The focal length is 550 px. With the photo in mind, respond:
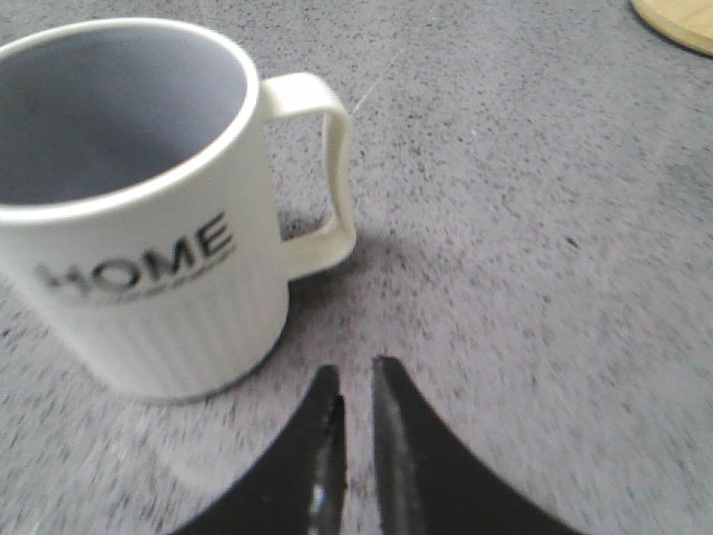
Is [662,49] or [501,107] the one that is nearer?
[501,107]

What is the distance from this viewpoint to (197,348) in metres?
0.162

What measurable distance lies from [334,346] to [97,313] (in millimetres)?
85

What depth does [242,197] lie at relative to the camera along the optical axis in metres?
0.135

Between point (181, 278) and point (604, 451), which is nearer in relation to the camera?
point (181, 278)

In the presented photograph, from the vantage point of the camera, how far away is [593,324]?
203 millimetres

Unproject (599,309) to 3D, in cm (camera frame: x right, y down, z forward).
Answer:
(9.3, 2.0, 20.7)

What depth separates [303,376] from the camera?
0.627 ft

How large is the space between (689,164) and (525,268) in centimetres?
10.7

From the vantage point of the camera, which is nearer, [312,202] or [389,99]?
[312,202]

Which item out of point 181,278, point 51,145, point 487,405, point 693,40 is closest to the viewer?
point 181,278

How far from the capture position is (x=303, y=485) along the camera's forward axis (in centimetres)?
7.1

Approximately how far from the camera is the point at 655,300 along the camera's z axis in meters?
0.209

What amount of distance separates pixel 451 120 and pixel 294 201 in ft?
0.314

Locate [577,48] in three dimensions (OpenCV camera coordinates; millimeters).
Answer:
(132, -121, 325)

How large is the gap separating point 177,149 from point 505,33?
23.8cm

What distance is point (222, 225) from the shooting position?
0.437ft

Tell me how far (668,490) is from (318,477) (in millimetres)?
141

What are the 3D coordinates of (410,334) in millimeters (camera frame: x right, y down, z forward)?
(21, 29, 201)

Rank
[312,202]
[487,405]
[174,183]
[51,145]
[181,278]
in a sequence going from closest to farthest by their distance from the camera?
[174,183] < [181,278] < [51,145] < [487,405] < [312,202]

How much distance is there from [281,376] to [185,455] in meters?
0.039

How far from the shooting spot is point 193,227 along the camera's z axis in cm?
12.6

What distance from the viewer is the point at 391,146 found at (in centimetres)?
27.0
